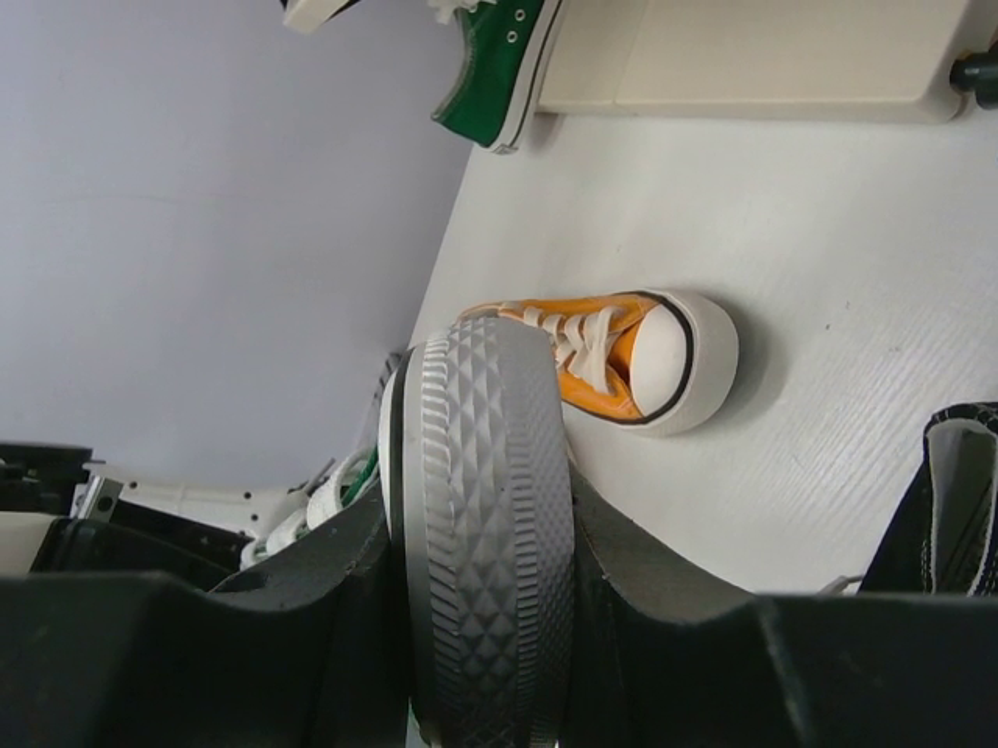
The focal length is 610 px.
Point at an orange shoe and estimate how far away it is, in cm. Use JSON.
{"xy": [646, 359], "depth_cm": 33.6}
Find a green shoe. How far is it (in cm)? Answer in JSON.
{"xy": [510, 35], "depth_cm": 50.4}
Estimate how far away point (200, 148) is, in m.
0.68
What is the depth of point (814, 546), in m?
0.28
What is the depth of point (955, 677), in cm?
3.1
